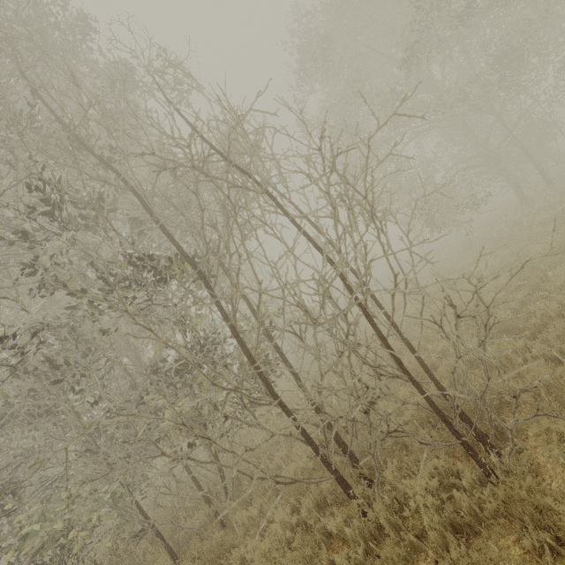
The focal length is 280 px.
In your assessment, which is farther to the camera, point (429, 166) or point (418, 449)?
point (429, 166)

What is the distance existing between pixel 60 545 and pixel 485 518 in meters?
8.40

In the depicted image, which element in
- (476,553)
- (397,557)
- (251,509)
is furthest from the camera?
(251,509)

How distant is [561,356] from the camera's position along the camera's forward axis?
4.67 metres

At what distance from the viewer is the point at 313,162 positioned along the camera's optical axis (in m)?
5.56

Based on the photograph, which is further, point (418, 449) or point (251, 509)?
point (251, 509)

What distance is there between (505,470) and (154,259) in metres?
5.87

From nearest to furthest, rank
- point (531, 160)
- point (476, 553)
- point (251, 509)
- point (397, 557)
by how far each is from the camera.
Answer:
1. point (476, 553)
2. point (397, 557)
3. point (251, 509)
4. point (531, 160)

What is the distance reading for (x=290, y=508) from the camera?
5.43 metres

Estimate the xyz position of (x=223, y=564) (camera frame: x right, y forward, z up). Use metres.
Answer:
(-1.06, 5.12, -5.11)

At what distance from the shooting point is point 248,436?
9.79 m

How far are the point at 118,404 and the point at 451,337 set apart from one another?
8732mm

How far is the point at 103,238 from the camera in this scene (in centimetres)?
674

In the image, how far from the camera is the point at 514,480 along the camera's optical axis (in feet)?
9.78

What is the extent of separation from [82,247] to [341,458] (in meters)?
6.59

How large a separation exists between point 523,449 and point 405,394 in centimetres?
248

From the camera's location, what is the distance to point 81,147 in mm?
6438

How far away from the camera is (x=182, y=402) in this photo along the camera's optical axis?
243 inches

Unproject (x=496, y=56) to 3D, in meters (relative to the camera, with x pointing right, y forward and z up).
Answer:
(8.55, 11.29, 9.01)

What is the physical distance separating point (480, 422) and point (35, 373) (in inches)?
355

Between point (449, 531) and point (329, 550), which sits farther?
point (329, 550)

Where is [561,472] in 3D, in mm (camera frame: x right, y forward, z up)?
(3299, 3336, -2247)

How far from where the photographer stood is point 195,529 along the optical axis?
641 centimetres
